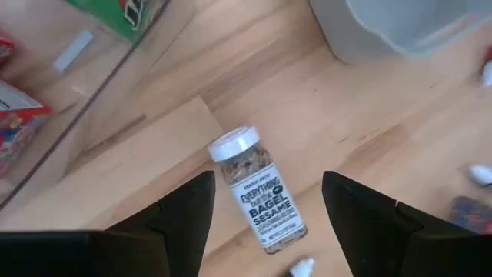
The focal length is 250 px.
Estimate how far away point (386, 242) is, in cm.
6.5
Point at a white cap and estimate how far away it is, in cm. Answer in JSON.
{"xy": [233, 143], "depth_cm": 19.6}
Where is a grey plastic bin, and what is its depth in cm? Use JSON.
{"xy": [407, 26], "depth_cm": 24.4}
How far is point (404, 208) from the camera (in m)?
0.069
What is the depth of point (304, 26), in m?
0.232
